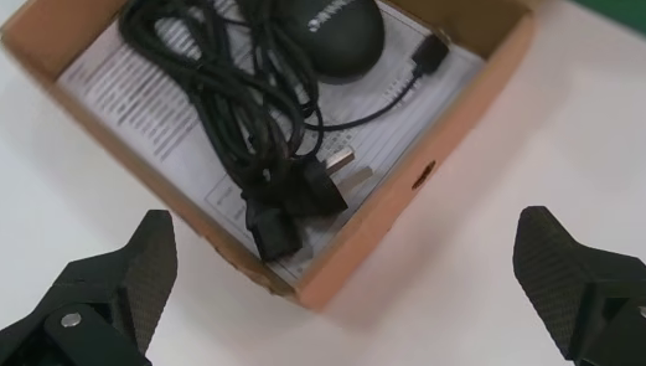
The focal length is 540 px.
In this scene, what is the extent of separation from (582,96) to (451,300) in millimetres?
134

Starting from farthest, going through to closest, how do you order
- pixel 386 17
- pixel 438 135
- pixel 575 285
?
pixel 386 17 > pixel 438 135 > pixel 575 285

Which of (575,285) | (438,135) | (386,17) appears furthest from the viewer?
(386,17)

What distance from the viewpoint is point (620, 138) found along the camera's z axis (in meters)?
0.29

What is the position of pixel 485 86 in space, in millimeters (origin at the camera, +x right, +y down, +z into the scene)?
(79, -47, 266)

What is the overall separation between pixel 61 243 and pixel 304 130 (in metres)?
0.17

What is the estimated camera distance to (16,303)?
1.053ft

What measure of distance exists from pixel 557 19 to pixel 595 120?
2.55 inches

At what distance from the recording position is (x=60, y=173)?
1.117 feet

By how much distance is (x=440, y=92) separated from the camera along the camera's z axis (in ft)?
1.03

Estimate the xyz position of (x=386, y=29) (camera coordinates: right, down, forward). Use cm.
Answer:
(3.8, -9.3, 33.2)

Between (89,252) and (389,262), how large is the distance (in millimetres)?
179

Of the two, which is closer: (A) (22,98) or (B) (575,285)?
(B) (575,285)

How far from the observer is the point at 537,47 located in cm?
31.1

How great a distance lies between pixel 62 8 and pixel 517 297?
31.6 cm

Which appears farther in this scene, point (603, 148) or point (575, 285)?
point (603, 148)

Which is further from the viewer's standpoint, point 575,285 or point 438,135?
point 438,135

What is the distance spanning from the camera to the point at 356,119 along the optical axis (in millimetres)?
318

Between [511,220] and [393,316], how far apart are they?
8.1cm

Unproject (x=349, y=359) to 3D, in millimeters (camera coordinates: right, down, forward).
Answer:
(14, 93, 283)

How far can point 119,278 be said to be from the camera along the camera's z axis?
0.12 meters

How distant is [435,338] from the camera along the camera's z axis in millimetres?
278

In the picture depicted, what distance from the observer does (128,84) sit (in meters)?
0.35
